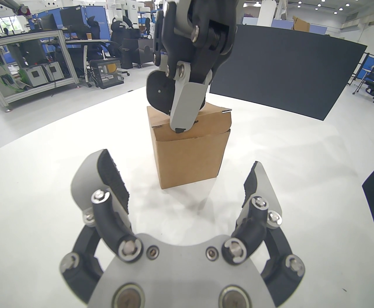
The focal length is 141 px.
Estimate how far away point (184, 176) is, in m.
0.184
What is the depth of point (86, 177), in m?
0.083
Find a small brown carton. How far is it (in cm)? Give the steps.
Location: (190, 152)
Endpoints: (153, 147), (229, 136)
Size in pixels = sqrt((229 - 153)^2 + (147 - 136)^2) = 77 px
Actual size ≈ 8.7 cm
Distance = focal length * actual size / size in pixels = 141 * 8.7 / 77 = 15.9 cm
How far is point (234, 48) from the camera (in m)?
0.809
